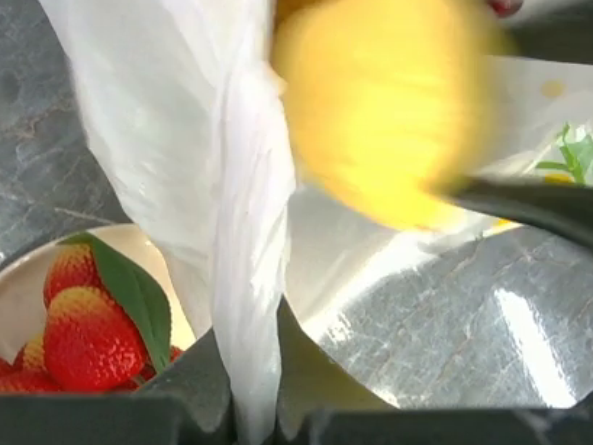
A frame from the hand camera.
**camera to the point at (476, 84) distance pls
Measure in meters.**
0.165

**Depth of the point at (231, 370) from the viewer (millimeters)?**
89

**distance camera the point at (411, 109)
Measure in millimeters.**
163

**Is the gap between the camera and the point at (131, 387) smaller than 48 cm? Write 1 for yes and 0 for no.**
1

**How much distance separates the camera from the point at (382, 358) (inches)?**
14.6

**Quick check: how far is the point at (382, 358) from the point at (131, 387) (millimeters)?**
209

